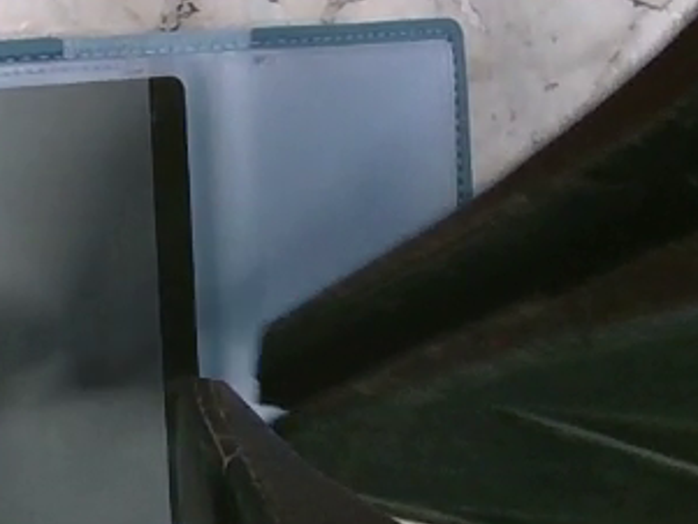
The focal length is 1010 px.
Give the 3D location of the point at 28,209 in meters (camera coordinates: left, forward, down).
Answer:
(0.054, 0.166, -0.009)

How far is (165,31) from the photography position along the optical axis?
0.604 feet

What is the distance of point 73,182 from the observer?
0.170 meters

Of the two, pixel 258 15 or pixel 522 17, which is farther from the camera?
pixel 522 17

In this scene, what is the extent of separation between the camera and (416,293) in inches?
6.33

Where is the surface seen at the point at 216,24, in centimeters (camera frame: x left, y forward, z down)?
(2.6, 19.5, -4.6)

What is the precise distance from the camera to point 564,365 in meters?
0.140

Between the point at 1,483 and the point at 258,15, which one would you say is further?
the point at 258,15

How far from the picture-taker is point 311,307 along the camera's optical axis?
0.534ft

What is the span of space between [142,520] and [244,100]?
0.268 feet

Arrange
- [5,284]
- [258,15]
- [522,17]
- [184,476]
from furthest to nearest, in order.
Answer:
1. [522,17]
2. [258,15]
3. [5,284]
4. [184,476]

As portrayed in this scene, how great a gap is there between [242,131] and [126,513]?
0.247 feet

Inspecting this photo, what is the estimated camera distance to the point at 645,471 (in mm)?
153

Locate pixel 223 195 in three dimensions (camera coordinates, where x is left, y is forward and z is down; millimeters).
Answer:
(24, 192, -13)

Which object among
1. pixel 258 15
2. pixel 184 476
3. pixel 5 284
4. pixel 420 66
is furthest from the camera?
pixel 420 66

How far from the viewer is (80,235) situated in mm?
172

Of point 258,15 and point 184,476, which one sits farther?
point 258,15

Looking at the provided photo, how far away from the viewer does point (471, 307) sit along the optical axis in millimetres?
163

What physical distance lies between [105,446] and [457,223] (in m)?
0.074

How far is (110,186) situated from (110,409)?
0.041m

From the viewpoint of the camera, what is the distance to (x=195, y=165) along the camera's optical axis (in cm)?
18.6

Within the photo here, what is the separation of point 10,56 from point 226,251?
0.056m

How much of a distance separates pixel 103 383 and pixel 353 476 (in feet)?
0.173
